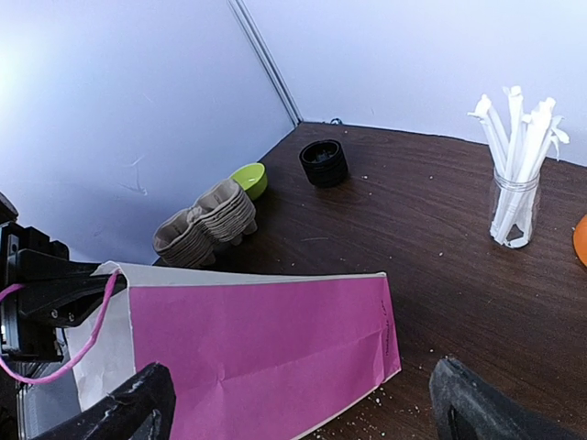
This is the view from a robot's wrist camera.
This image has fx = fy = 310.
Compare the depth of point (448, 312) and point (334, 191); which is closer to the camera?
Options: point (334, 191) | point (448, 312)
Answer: point (448, 312)
